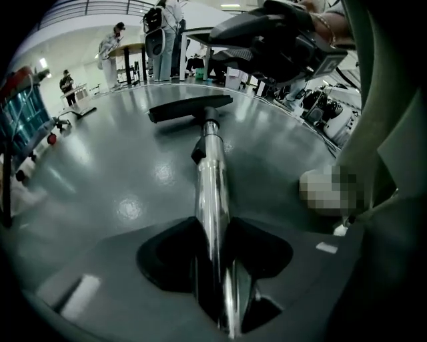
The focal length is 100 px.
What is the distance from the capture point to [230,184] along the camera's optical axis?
0.142 metres

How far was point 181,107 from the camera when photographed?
0.669 ft

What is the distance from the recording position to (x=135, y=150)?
15.8 centimetres

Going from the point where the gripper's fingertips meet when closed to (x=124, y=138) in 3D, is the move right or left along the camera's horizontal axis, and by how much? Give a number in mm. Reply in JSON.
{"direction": "left", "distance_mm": 209}

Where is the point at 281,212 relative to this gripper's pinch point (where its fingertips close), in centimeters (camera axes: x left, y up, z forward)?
(-9.1, -0.8, 1.2)

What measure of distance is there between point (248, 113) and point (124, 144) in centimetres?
44.5

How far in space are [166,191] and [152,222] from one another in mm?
41

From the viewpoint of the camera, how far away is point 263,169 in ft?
0.564

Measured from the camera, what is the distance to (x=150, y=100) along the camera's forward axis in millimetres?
375

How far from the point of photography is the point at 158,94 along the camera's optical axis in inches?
18.39

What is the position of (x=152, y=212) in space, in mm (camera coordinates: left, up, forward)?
(69, -49, 101)

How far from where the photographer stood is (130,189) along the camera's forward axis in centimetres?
11.3

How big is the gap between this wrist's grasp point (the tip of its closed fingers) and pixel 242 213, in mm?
29

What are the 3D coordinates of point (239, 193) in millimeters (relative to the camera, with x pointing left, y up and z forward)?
(-36, -33, 134)

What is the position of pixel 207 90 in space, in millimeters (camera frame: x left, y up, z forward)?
(43, 616, 662)

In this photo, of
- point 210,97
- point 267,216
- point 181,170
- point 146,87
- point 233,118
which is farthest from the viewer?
point 146,87

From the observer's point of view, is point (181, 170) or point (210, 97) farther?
point (210, 97)

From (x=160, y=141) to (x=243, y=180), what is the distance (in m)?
0.170

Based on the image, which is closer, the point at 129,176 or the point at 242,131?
the point at 129,176

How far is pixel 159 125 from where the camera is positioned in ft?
0.734

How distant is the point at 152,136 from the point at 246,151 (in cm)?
20.3

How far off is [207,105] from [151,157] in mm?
197

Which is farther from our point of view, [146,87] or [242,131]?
[146,87]

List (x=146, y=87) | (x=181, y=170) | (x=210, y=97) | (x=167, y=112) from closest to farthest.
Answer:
(x=181, y=170) → (x=167, y=112) → (x=210, y=97) → (x=146, y=87)

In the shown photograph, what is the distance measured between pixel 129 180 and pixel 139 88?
43.59 inches

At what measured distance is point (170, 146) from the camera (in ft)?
0.578
